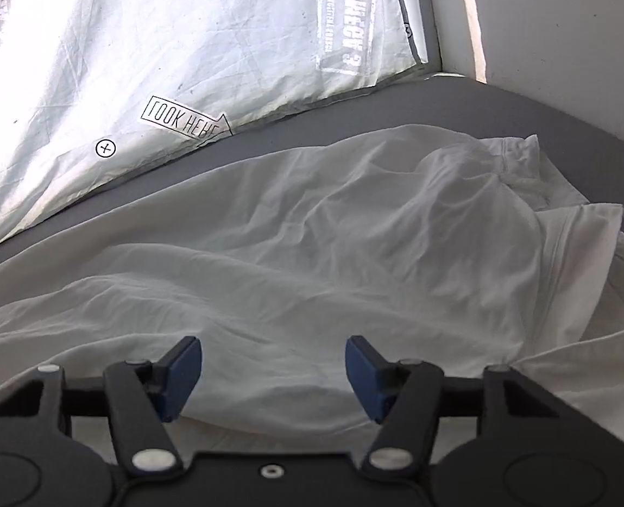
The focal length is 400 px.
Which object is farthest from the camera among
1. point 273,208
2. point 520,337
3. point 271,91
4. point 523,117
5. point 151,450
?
point 271,91

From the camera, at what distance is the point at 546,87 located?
1.351ft

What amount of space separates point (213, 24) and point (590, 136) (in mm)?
497

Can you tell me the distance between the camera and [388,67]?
57.9 cm

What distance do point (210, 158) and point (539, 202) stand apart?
1.345 ft

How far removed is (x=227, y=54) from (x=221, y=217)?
28.0 cm

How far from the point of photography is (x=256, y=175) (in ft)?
1.270

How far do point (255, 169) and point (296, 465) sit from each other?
14.14 inches

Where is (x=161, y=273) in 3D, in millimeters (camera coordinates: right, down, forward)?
(-129, 17, 331)

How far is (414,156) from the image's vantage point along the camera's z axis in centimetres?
37.3

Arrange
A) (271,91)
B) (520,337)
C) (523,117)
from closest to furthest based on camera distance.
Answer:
(520,337) → (523,117) → (271,91)

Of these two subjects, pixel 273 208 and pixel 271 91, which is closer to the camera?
pixel 273 208

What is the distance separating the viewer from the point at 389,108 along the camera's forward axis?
0.546 meters

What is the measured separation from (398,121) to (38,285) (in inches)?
18.85

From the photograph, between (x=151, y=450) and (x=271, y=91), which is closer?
(x=151, y=450)

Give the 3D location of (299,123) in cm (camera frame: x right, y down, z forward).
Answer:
(-1.6, -18.4, 55.6)

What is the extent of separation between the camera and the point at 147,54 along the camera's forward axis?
0.454m

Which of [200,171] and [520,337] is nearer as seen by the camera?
[520,337]

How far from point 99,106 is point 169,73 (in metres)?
0.107

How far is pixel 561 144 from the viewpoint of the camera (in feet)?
1.307

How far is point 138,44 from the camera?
0.439m

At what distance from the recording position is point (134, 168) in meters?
0.535

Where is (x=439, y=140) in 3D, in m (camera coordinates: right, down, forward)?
(0.129, -0.111, 0.379)
